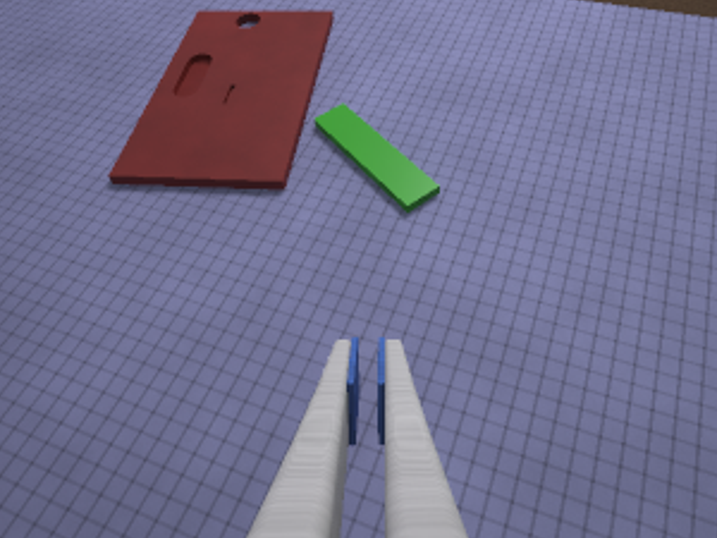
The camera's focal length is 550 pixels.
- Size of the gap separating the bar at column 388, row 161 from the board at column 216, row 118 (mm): 9
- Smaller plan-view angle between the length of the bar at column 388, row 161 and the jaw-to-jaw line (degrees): 53
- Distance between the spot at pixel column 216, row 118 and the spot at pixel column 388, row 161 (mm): 140
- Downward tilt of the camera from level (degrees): 55
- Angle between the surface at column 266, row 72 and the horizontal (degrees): 0
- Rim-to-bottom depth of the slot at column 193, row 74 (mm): 6
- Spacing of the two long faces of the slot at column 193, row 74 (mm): 21
